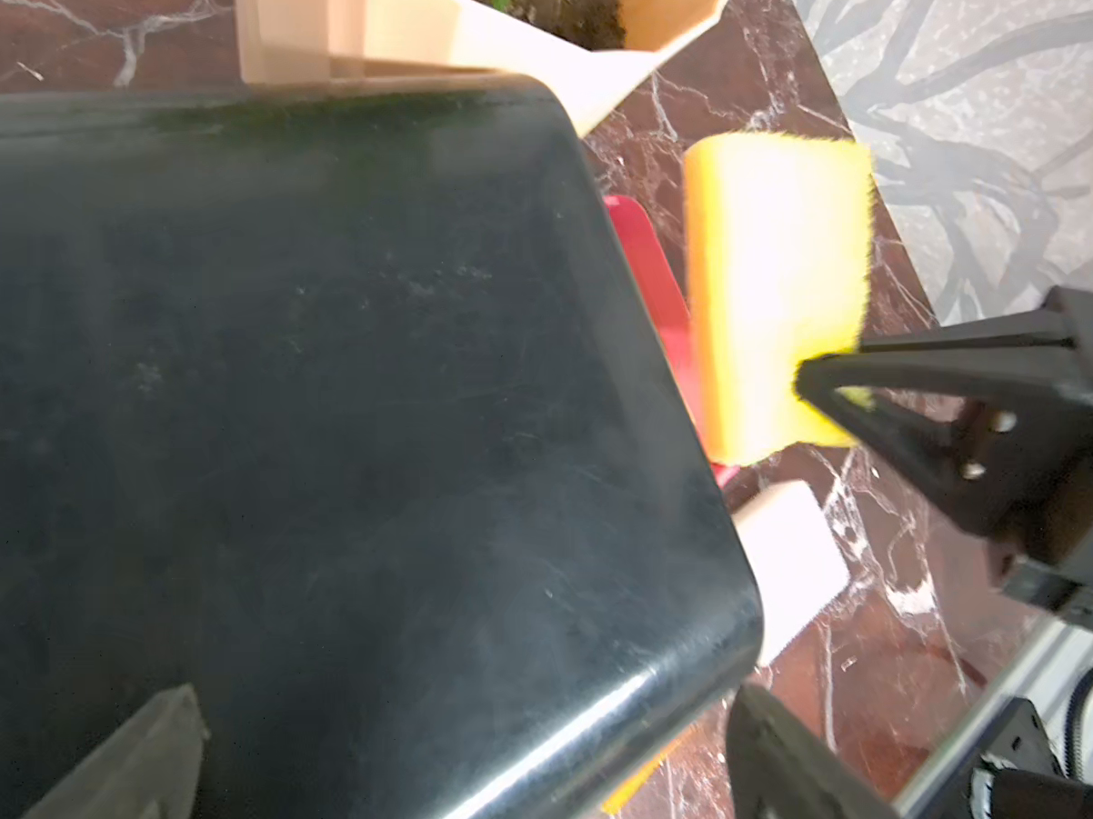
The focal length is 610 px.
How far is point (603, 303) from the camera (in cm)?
17.1
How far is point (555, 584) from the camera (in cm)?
14.0
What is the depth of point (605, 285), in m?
0.173
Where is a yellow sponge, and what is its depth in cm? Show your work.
Position in the image: (782, 191)
Edges: (688, 298), (867, 298)
Size in the image = 867 - 688 = 179 px
True size ~ 7.1 cm
Distance from the camera = focal length * true size / size in the image = 610 * 7.1 / 179 = 24.2 cm
